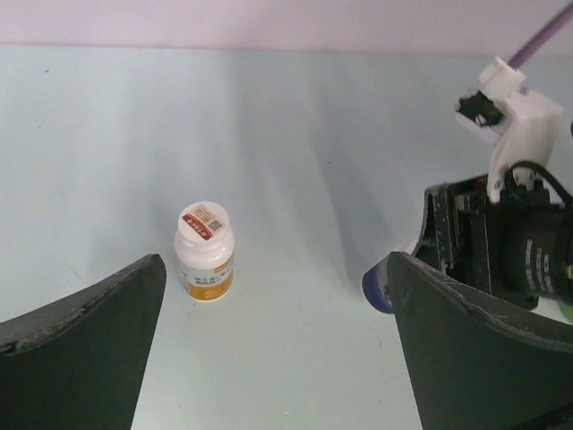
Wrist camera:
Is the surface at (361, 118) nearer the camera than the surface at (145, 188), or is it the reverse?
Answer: surface at (145, 188)
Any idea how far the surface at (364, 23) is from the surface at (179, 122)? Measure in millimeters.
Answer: 343
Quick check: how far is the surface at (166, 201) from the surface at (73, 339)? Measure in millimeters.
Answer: 359
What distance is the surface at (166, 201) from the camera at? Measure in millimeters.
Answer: 428
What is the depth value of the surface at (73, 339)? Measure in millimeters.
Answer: 83
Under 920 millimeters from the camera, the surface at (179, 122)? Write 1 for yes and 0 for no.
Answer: 1
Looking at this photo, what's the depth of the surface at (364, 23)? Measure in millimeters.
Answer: 616
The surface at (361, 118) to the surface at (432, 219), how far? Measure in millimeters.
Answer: 336
